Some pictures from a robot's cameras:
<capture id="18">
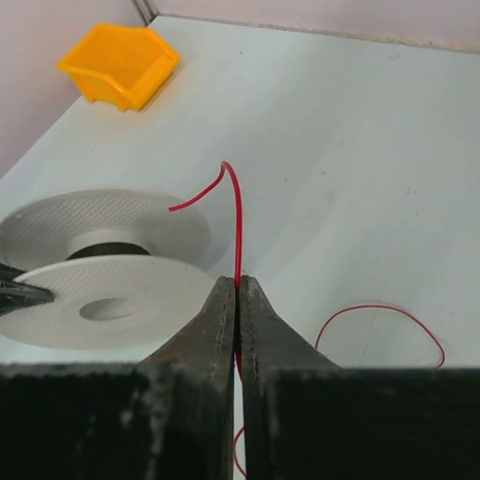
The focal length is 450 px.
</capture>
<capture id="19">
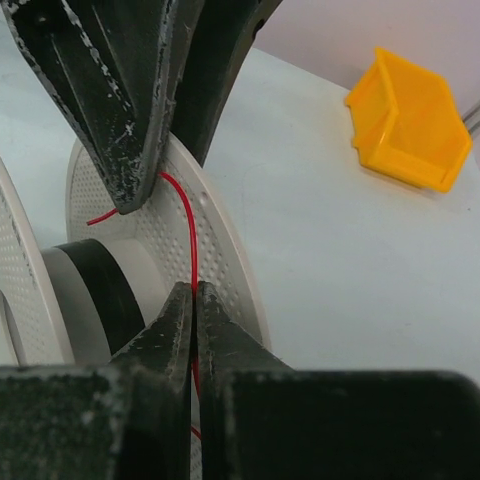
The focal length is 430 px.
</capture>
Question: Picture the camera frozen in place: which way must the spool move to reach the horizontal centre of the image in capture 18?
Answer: Right

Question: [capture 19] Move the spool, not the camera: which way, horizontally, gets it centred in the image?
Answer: Right

